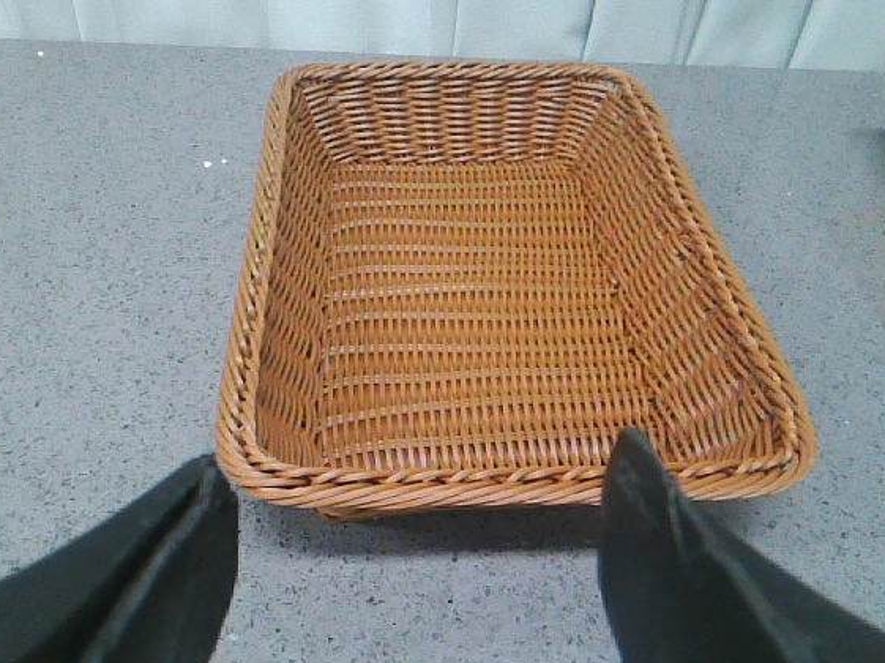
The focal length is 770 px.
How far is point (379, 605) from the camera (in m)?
0.325
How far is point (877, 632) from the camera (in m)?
0.072
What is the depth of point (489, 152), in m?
0.542
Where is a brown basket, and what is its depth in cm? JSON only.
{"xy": [489, 280], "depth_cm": 45.4}
